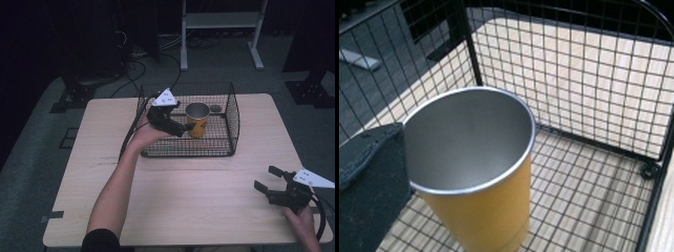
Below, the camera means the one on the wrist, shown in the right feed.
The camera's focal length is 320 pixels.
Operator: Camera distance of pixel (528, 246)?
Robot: Around 265 millimeters.
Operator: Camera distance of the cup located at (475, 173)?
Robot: Around 273 millimeters.
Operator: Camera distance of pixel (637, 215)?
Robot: Around 270 millimeters.
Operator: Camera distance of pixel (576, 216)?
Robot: Around 278 millimeters.
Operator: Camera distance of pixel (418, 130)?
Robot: Around 219 millimeters.
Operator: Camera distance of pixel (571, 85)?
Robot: Around 409 millimeters.
